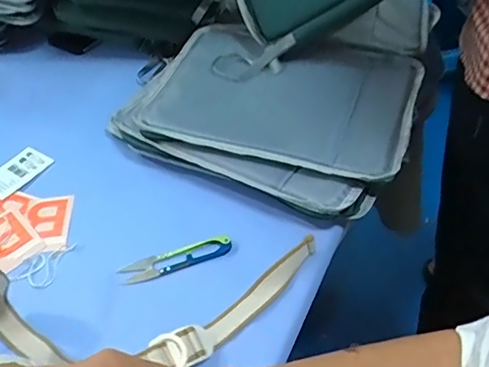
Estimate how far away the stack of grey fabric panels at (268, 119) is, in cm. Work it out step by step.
Opposite edges: (117, 111), (398, 171)
Actual span ≈ 35.7 cm
Span in the image = √((398 − 117)² + (171 − 111)²) = 287 px
Focal length ≈ 510 px
Distance = focal length × actual span ÷ span in the image = 510 × 35.7 ÷ 287 = 63.4 cm
